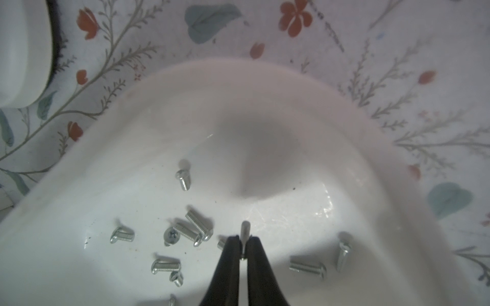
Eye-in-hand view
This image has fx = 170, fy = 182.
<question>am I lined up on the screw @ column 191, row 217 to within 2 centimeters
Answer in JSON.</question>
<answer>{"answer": false}</answer>
